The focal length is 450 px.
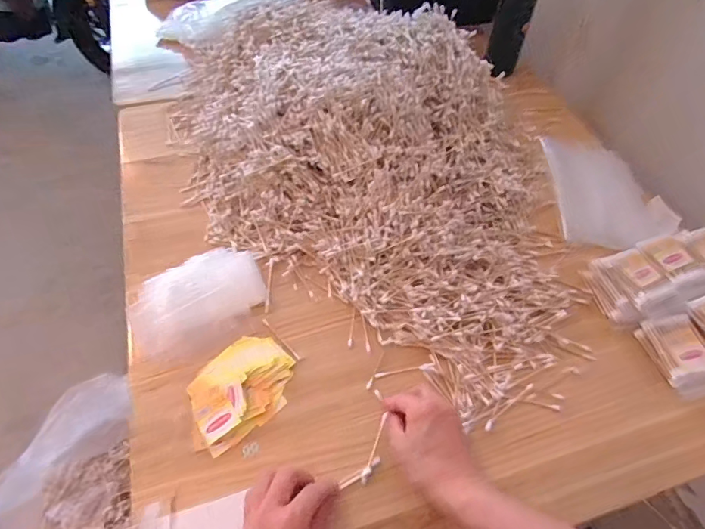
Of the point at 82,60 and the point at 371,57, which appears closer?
the point at 371,57

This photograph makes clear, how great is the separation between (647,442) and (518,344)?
0.16m

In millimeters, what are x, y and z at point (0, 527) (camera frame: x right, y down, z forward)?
(-571, 426, 733)

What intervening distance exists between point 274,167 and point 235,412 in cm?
31.2

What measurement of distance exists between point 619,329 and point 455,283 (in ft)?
0.65

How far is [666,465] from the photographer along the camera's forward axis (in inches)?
18.38

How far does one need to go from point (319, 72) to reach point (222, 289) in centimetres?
32.6

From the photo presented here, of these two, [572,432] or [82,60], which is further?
[82,60]

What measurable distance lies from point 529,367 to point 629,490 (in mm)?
149

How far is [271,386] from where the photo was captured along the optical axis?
19.46 inches

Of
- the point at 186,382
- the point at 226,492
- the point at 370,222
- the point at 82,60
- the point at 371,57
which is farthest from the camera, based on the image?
the point at 82,60

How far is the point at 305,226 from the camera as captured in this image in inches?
23.59

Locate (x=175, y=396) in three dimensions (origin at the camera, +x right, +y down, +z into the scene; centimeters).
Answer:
(-19.5, 14.5, 49.8)

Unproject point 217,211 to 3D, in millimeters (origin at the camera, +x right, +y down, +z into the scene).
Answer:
(-188, -73, 631)

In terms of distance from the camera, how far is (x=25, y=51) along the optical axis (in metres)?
1.76

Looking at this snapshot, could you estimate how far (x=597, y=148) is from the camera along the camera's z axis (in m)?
0.71

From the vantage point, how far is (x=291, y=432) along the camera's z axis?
49.0cm

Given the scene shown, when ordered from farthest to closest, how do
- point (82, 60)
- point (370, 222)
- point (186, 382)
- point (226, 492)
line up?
point (82, 60) > point (370, 222) > point (186, 382) > point (226, 492)

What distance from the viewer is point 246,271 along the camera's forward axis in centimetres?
56.6

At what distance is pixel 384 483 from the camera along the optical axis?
0.45m

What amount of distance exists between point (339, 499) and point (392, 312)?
20.9cm

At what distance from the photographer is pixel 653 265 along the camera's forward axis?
21.42 inches
